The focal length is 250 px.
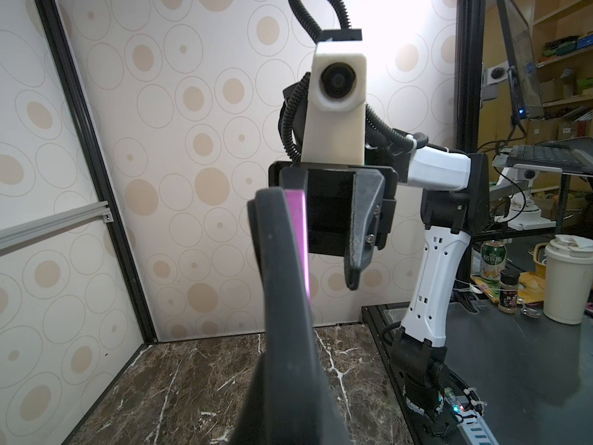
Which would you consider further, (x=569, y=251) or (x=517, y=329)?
(x=517, y=329)

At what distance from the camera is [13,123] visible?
1.687 ft

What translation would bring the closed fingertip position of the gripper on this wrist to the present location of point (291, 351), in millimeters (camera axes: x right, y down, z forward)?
(4, -26, -43)

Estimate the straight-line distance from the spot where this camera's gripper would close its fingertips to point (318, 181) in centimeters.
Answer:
12.5

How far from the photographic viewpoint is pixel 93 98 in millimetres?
668

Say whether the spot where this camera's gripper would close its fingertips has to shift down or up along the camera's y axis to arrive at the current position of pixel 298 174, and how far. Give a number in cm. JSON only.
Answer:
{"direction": "up", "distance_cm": 8.4}

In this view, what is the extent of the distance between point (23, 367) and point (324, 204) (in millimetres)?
714

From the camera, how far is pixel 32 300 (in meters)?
0.514

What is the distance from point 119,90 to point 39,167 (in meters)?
0.268

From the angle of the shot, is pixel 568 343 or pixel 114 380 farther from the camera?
pixel 114 380

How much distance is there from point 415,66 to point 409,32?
0.074 m

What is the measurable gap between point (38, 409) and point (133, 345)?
10.84 inches

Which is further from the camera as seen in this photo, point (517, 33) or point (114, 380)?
point (114, 380)

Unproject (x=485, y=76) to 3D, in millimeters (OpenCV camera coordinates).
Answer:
(455, -329, 621)

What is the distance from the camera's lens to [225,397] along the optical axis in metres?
0.568

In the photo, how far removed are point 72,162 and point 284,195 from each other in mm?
829

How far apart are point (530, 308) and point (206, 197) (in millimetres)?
946

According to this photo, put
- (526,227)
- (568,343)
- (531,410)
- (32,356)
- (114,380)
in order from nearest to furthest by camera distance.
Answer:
(531,410), (32,356), (568,343), (114,380), (526,227)

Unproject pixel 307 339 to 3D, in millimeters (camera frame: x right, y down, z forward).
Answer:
(2, 23, 53)

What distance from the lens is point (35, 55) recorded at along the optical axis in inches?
22.64

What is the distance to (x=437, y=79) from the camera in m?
0.651

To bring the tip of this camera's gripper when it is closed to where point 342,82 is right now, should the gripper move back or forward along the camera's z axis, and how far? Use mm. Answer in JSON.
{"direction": "forward", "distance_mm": 57}

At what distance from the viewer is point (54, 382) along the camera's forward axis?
540 millimetres

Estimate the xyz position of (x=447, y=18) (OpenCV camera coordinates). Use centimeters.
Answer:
(36.4, -46.0, 61.7)

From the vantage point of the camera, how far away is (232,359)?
0.674 meters

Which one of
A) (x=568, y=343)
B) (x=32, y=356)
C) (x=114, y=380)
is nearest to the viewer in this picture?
(x=32, y=356)

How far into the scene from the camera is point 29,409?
1.601 ft
